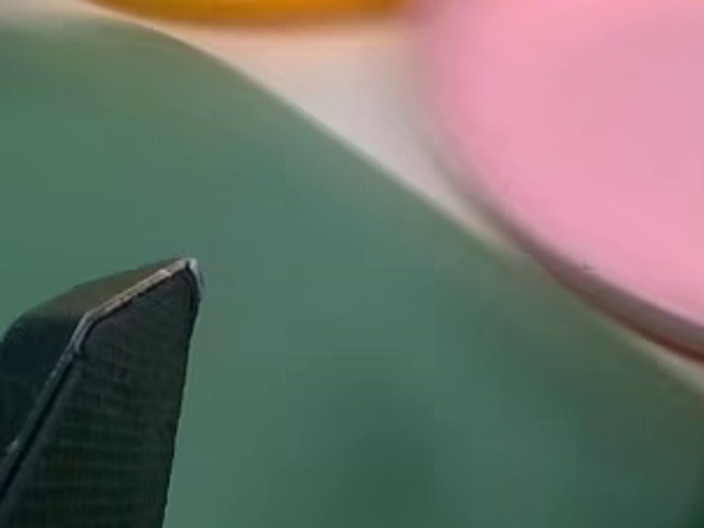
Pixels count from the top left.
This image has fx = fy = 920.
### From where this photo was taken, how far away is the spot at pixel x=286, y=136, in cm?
Around 23.4cm.

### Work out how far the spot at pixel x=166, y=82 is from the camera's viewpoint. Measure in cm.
Around 25.2cm.

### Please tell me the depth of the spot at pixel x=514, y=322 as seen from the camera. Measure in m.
Around 0.188m.

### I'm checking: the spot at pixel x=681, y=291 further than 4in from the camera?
Yes.

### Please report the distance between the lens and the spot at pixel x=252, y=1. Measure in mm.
Around 270mm.

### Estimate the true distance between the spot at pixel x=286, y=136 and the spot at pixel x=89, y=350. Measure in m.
Around 0.165m.

